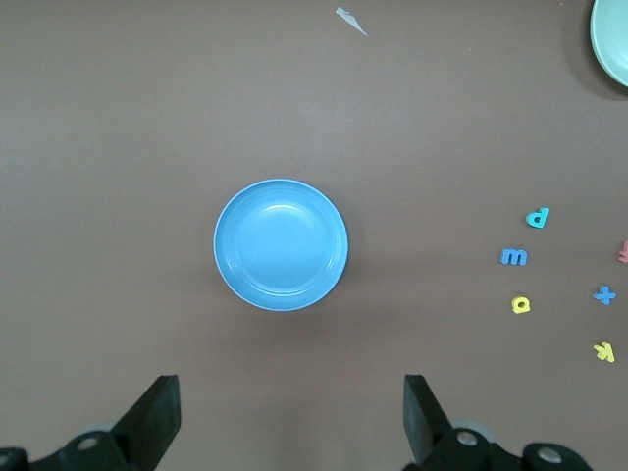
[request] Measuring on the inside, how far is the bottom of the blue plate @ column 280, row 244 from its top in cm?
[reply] 1.9
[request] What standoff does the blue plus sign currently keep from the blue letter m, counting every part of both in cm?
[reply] 12.1
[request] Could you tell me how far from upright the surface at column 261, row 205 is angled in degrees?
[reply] 80
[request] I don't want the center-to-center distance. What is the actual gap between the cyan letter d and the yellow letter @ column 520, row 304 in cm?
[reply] 10.9
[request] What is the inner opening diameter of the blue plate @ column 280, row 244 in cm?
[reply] 18.5
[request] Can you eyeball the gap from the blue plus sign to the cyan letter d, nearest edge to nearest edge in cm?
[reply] 14.0
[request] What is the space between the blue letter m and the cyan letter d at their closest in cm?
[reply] 3.8
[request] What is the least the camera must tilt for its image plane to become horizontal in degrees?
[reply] 8
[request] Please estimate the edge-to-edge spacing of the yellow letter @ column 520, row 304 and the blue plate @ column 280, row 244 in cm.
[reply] 27.1
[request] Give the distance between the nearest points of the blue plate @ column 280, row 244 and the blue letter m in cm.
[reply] 23.7
